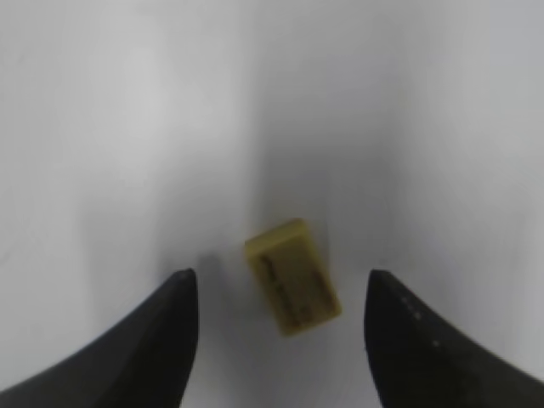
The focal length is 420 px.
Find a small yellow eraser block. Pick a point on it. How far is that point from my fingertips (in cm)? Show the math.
Where the fingertips would meet: at (281, 312), depth: about 12.0 cm
Small yellow eraser block: at (284, 259), depth: about 12.8 cm
Forward = object depth - fingertip depth = 12.8 - 12.0 = 0.8 cm
Right of the fingertips: about 0.1 cm
Down from the fingertips: about -1.4 cm
Total distance = sqrt(forward^2 + right^2 + down^2) = sqrt(0.8^2 + 0.1^2 + (-1.4)^2) = 1.6 cm
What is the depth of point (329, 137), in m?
0.13
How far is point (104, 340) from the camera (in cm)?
8.2
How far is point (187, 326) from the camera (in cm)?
10.7
